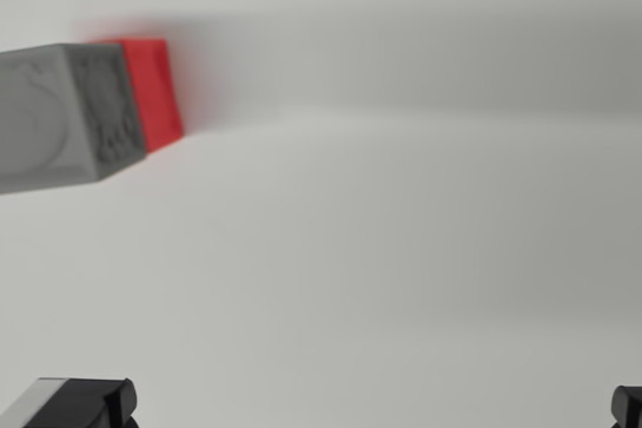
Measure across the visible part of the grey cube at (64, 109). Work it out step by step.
Real size: about 5.3 cm
Opposite edges: (57, 45), (74, 183)
Apparent size = sqrt((74 - 57)^2 + (183 - 45)^2) = 139 px
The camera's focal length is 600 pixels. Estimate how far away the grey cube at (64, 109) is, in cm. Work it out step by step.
Distance = focal length * real size / apparent size = 600 * 5.3 / 139 = 22.9 cm
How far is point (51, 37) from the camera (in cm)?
32.6
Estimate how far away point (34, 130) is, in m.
0.24
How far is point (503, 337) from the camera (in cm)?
37.8
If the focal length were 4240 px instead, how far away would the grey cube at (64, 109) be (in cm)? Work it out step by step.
Distance = focal length * real size / apparent size = 4240 * 5.3 / 139 = 161.7 cm
